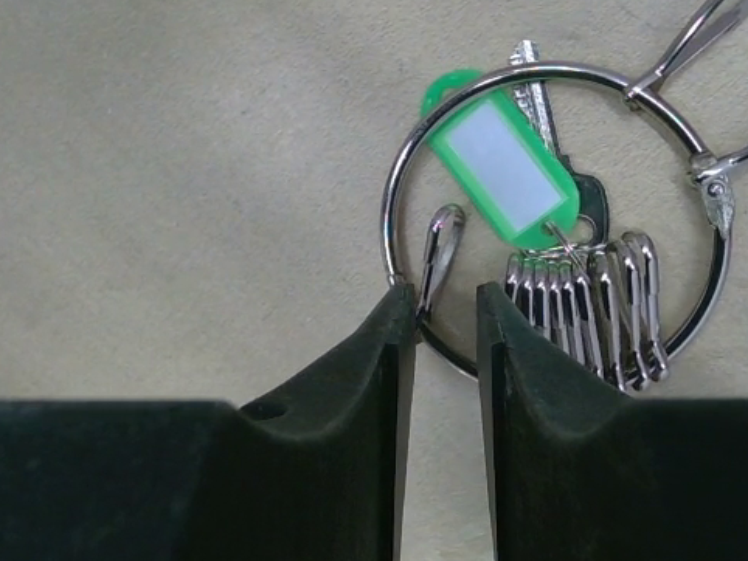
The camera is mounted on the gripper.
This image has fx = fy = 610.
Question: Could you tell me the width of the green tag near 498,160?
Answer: 2.2 centimetres

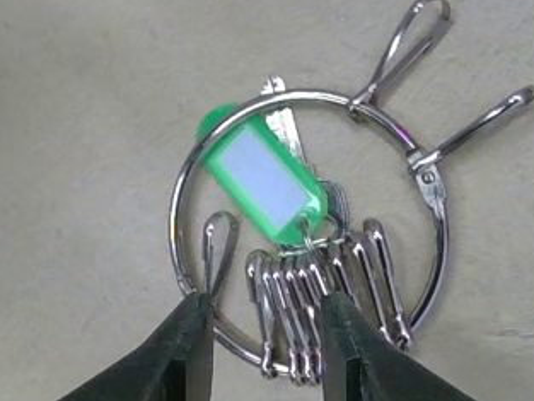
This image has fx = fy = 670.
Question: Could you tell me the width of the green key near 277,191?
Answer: 2.1 centimetres

